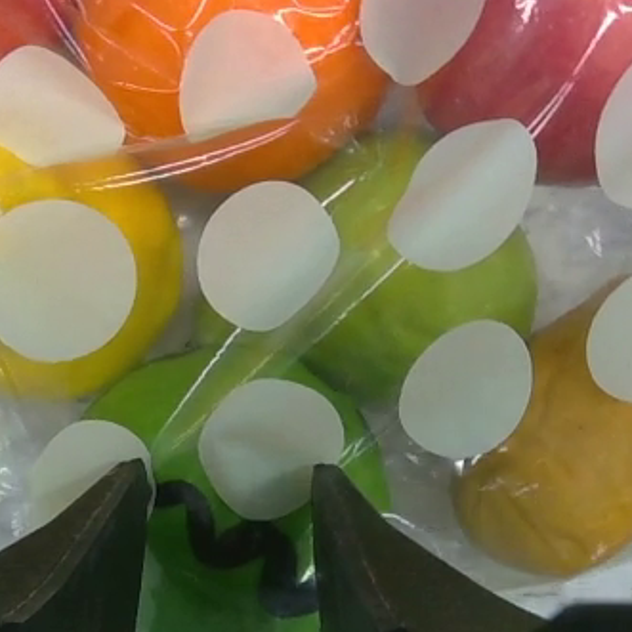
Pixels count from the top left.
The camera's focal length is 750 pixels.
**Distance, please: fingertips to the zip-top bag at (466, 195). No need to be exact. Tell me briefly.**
Looks like 7 cm.

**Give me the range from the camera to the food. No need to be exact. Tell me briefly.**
Maybe 14 cm.

